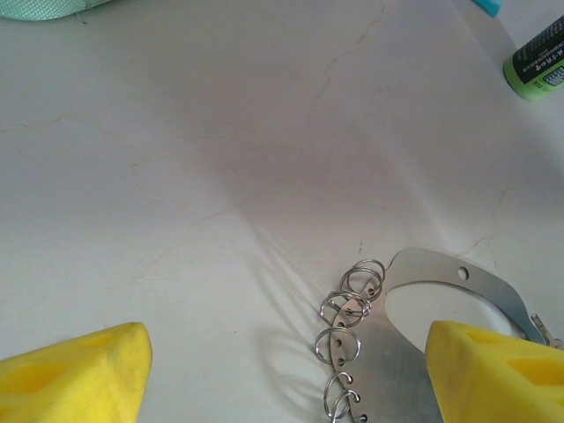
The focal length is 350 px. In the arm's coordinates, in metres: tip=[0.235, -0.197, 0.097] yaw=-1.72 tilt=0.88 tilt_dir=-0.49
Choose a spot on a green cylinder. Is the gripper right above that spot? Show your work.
Green cylinder: at (533, 70)
Going straight down, the gripper lands at: (222, 341)
Gap right in the picture ~ 0.255 m
Gap up in the picture ~ 0.219 m
Picture right, in the arm's axes = (cos(yaw), sin(yaw)) = (cos(-1.72), sin(-1.72)) = (-0.149, -0.989)
Picture up, in the arm's axes = (-sin(yaw), cos(yaw)) = (0.989, -0.149)
Move = gap right * picture right + gap up * picture up = 0.255 * (-0.149, -0.989) + 0.219 * (0.989, -0.149) = (0.179, -0.285) m
Target = tip + move = (0.235, -0.197) + (0.179, -0.285) = (0.414, -0.482) m
Distance to move = sqrt(0.179**2 + (-0.285)**2) = 0.337 m
Lined up (within 0.02 m)? 0.337 >= 0.02, so no
